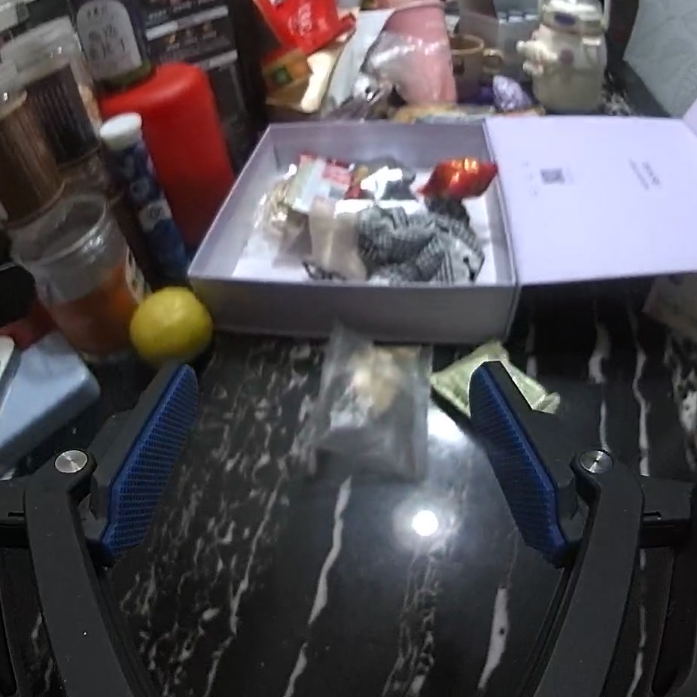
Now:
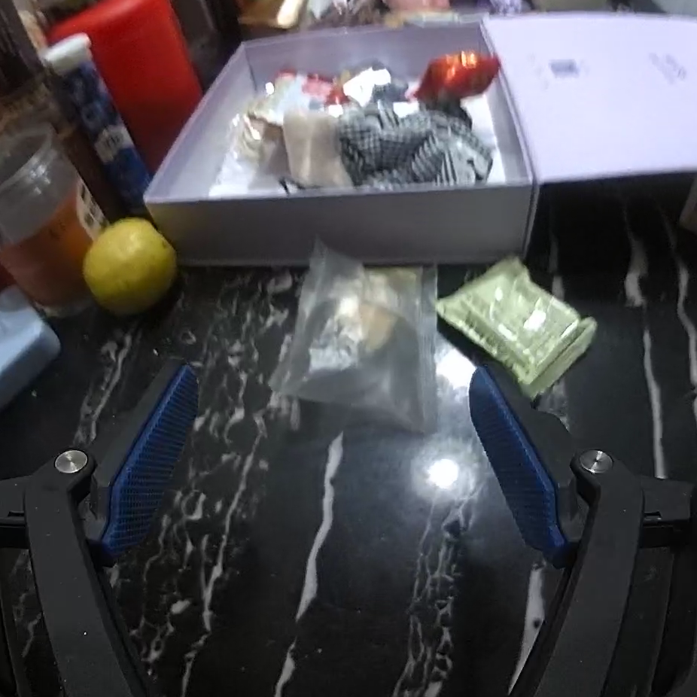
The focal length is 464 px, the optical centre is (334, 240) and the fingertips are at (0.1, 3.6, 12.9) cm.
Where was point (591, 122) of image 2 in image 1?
[569, 230]
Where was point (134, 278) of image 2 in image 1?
[176, 340]
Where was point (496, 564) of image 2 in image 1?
[470, 582]
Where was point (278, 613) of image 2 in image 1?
[293, 619]
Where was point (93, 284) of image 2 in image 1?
[137, 341]
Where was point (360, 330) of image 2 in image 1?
[370, 398]
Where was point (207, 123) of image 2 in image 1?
[238, 202]
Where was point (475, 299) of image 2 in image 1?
[462, 375]
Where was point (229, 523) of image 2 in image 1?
[255, 546]
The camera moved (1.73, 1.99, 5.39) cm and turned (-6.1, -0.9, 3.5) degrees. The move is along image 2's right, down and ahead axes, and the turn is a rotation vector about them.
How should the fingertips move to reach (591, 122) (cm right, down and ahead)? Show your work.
Same point in image 1: (569, 230)
Lens distortion: too large to triangulate
Depth by eye ≈ 22.9 cm
Right of the camera ≈ 14.6 cm
Down from the camera ≈ -6.7 cm
Offset = (right, down, depth) - fingertips = (14.6, -6.7, 22.9) - (0.1, 3.6, 12.9) = (14.5, -10.3, 10.0) cm
If I closed now, would that point be between the fingertips? no
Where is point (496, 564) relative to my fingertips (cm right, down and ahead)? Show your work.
Same point in image 1: (470, 582)
Lens distortion: too large to triangulate
Depth by eye ≈ 15.0 cm
Right of the camera ≈ 6.7 cm
Down from the camera ≈ 13.5 cm
Offset = (right, down, depth) - fingertips = (6.7, 13.5, 15.0) - (0.1, 3.6, 12.9) = (6.6, 9.9, 2.1) cm
If I closed now, would that point be between the fingertips? no
